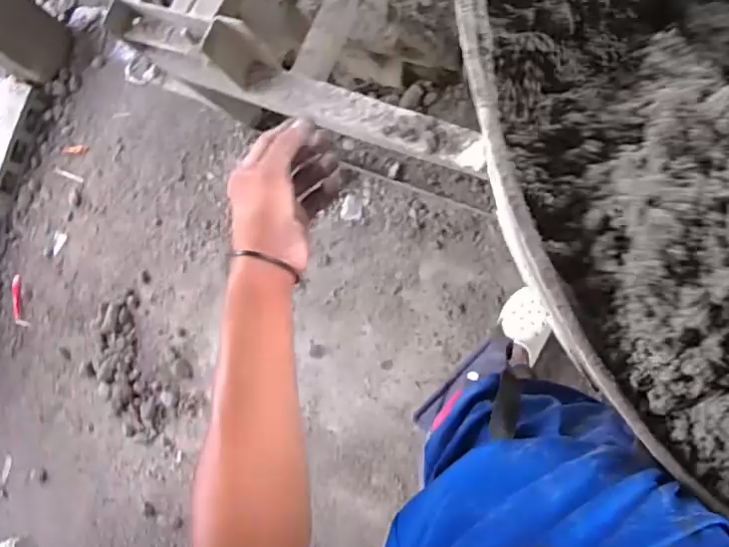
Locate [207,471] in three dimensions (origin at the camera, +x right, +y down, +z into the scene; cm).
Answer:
(-11.7, 14.0, 41.6)

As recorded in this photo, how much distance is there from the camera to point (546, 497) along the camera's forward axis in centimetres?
32.5

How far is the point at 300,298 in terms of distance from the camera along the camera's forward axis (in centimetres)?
162.3

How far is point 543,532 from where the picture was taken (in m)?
0.281

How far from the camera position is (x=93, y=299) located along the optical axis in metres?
1.824

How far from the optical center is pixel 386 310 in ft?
5.040

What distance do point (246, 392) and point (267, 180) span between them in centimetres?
15.5

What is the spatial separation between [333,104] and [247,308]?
655mm

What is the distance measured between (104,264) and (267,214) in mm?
1571

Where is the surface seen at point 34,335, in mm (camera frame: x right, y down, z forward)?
(-1135, 230, 1868)

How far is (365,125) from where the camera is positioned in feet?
3.255

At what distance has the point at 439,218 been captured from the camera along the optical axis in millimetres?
1510

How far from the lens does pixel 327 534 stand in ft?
5.124

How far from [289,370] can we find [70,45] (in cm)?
199.5

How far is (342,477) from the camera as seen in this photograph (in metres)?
1.527

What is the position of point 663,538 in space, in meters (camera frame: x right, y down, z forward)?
(0.146, 0.144, 0.274)
